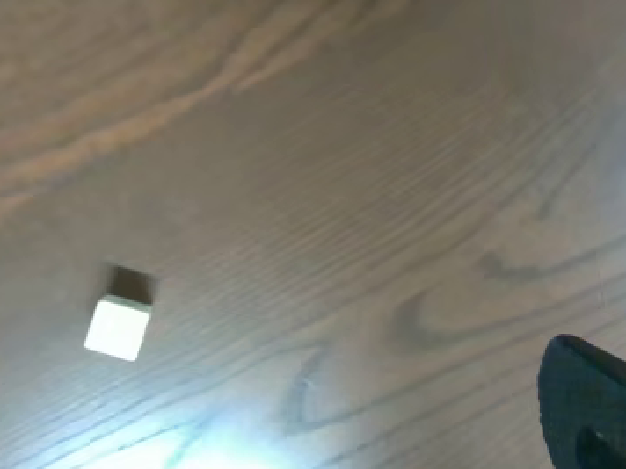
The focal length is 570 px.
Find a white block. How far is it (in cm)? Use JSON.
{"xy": [115, 334], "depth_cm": 34.2}
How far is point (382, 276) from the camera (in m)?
0.389
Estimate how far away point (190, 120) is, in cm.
38.7
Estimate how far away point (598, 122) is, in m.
0.412
